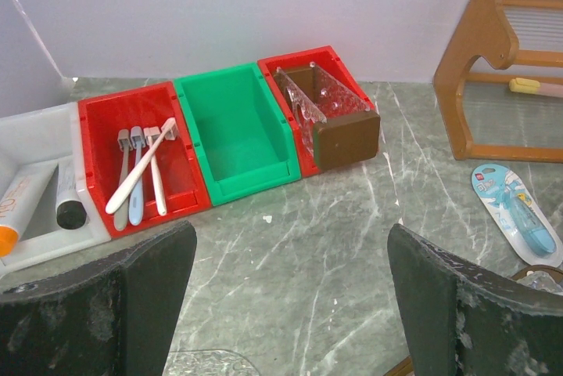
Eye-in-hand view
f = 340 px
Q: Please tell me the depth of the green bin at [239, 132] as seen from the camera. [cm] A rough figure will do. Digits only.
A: 51
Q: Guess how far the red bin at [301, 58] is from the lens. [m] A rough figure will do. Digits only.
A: 0.50
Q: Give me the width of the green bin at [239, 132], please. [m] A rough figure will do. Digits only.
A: 0.12
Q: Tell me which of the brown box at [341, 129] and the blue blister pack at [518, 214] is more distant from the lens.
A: blue blister pack
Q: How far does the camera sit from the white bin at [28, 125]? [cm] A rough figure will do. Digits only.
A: 42
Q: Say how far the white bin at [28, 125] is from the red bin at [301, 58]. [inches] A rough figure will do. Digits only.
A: 15
